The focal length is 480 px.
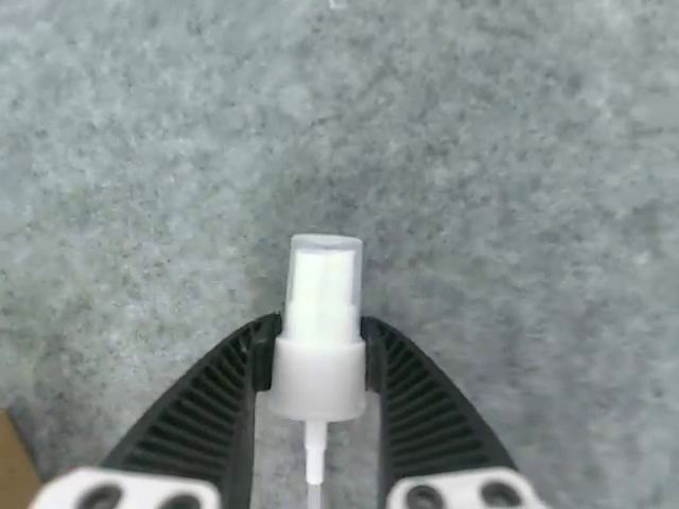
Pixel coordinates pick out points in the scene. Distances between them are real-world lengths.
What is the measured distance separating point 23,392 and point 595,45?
0.616 ft

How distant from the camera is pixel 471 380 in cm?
12.4

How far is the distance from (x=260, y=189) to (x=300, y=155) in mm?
15

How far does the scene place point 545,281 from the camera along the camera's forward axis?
0.398 ft

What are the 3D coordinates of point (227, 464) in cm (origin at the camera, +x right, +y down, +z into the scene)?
(-2.1, 3.7, 8.5)

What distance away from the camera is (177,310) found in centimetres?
13.8

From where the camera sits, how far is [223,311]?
0.134m

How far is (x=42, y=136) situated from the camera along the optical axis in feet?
0.475

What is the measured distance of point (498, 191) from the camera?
0.407 ft

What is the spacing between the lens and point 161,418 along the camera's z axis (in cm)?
9.2

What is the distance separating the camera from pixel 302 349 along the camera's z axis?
11.3cm

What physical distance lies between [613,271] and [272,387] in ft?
0.293

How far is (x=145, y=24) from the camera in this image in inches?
5.47

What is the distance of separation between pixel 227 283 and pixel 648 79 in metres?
0.121

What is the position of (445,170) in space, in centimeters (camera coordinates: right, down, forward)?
(2.5, -2.2, 12.6)

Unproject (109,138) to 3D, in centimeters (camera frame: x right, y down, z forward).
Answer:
(-7.0, -3.4, 14.1)

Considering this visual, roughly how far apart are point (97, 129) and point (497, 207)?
0.383ft

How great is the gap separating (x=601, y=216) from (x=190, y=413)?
10.6 cm
